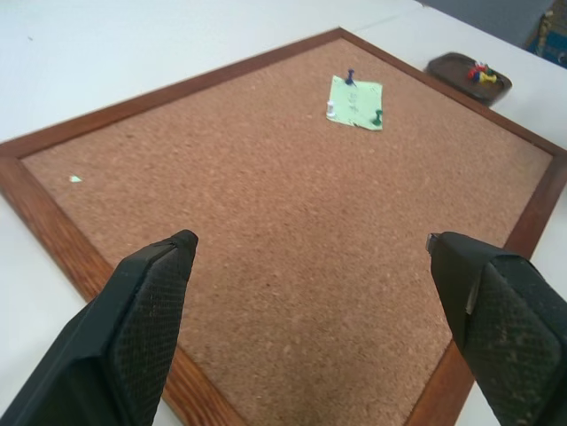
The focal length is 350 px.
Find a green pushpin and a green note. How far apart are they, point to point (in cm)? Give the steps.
Green pushpin: pixel (376, 122), depth ≈ 30.8 cm
Green note: pixel (357, 101), depth ≈ 32.4 cm
Offset across the image ≈ 2.7 cm
Depth offset = 32.4 - 30.8 = 1.6 cm
Distance = √(offset across the image² + depth offset²) = √(2.7² + 1.6²) = 3.1 cm
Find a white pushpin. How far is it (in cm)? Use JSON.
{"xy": [330, 104], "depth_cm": 31.0}
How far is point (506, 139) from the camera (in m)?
0.332
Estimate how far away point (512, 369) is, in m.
0.066
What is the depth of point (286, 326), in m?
0.177
